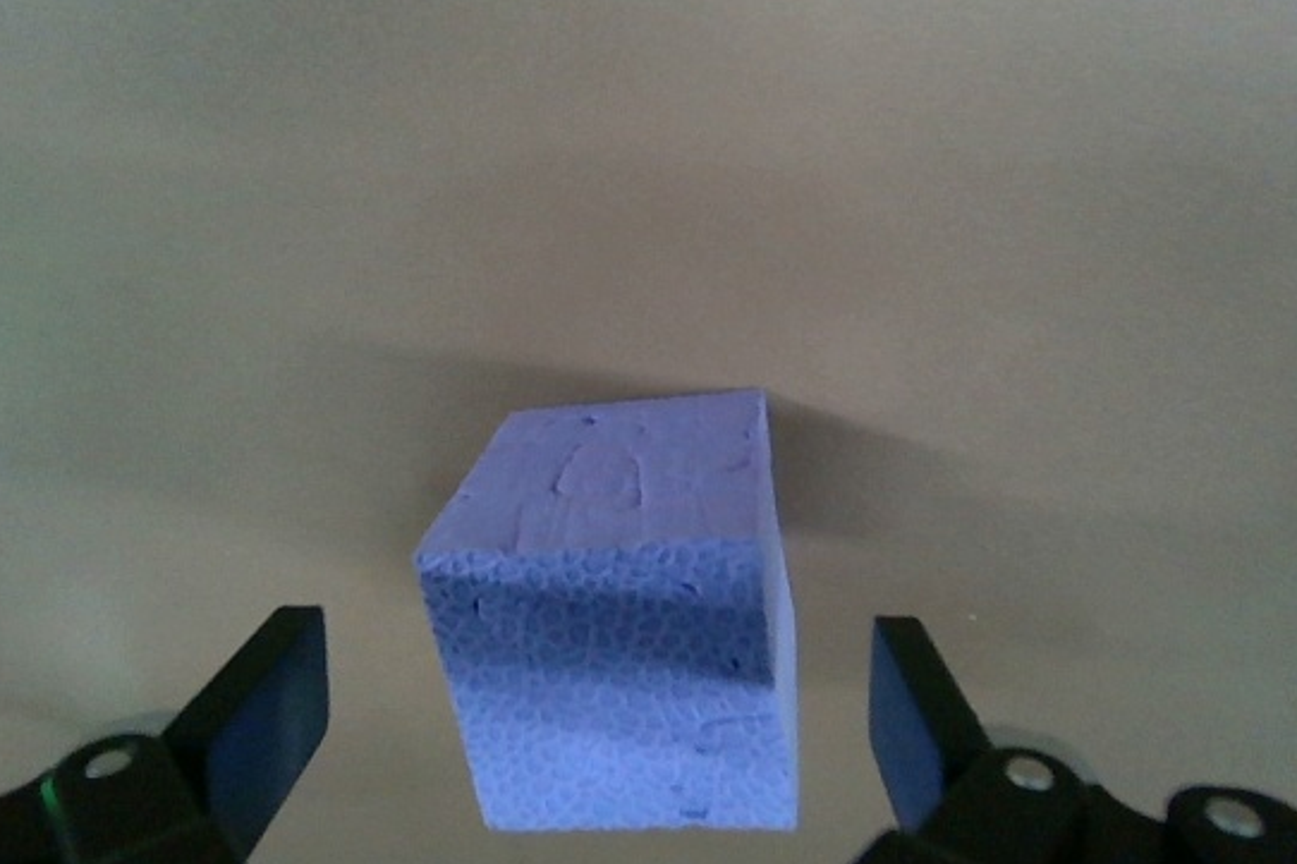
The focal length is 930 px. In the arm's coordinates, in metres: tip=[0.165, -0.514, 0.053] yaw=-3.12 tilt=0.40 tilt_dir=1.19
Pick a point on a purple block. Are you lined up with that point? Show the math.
Purple block: at (616, 645)
Going straight down, the gripper lands at: (600, 660)
Error right in the image ≈ 0.005 m
Error up in the image ≈ 0.013 m
Image right, in the arm's axes = (cos(yaw), sin(yaw)) = (cos(-3.12), sin(-3.12)) = (-1.000, -0.022)
Image up, in the arm's axes = (-sin(yaw), cos(yaw)) = (0.022, -1.000)
Move = error right × image right + error up × image up = 0.005 × (-1.000, -0.022) + 0.013 × (0.022, -1.000) = (-0.005, -0.013) m
New position = tip + move = (0.165, -0.514) + (-0.005, -0.013) = (0.160, -0.527) m
Distance to move = √((-0.005)² + (-0.013)²) = 0.014 m
Lined up (within 0.02 m)? 0.014 < 0.02, so yes
